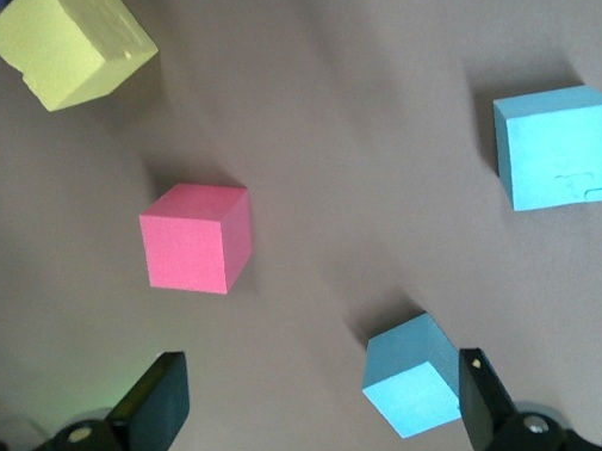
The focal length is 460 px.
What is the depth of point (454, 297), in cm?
37.5
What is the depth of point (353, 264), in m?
0.376
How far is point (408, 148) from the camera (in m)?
0.334
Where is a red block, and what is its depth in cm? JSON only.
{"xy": [198, 238], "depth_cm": 31.8}
